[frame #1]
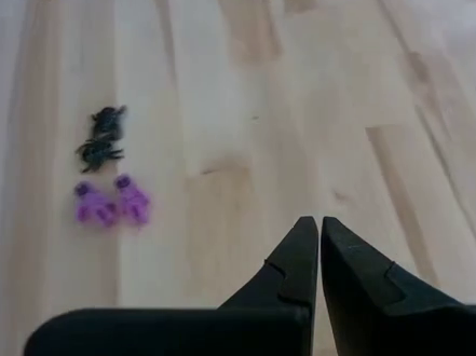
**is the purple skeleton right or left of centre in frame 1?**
Left

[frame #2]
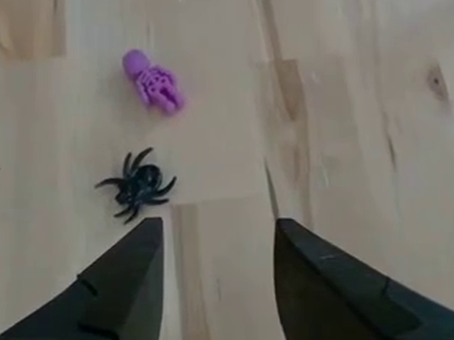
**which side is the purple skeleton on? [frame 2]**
Left

